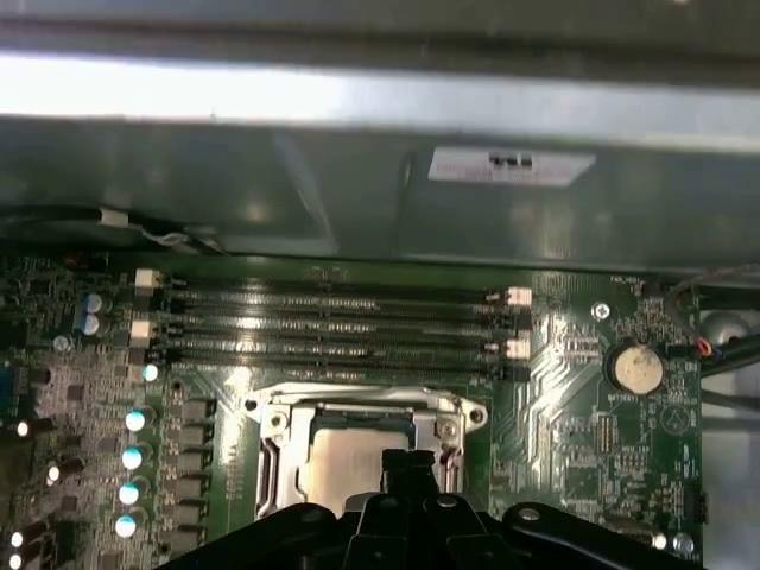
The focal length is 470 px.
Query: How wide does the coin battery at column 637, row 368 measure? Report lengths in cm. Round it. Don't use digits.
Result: Two centimetres
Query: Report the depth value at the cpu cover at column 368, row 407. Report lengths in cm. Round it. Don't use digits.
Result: Nineteen centimetres
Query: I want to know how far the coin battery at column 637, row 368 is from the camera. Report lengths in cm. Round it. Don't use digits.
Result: Nineteen centimetres
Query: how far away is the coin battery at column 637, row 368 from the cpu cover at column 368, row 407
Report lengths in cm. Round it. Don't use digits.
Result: Eleven centimetres
